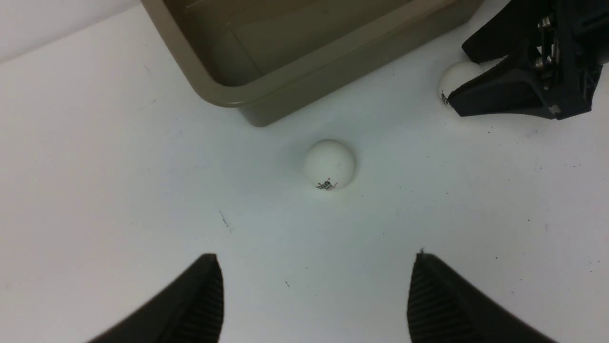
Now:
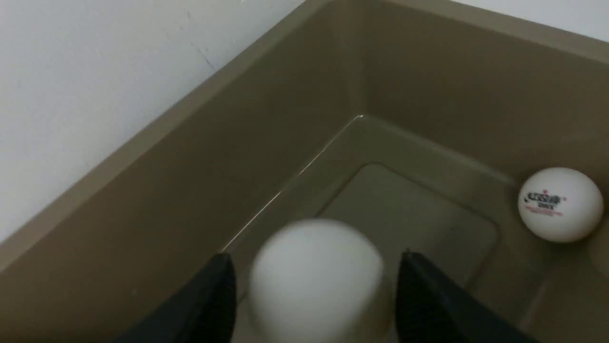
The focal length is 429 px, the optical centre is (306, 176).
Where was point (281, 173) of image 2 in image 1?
out of view
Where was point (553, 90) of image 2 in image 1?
out of view
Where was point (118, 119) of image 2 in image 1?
out of view
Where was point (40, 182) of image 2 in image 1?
out of view
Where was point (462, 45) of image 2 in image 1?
out of view
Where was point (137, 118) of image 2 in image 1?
out of view
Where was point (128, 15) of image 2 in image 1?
out of view
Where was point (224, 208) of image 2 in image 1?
out of view
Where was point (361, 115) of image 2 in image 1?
out of view
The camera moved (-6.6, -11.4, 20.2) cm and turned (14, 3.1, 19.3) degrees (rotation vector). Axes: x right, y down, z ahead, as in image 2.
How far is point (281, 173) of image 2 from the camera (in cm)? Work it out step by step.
Match in image 1: out of view, so can't triangulate
Depth ≈ 30.4 cm
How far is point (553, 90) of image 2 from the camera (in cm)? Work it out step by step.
Match in image 1: out of view, so can't triangulate
Depth ≈ 22.8 cm
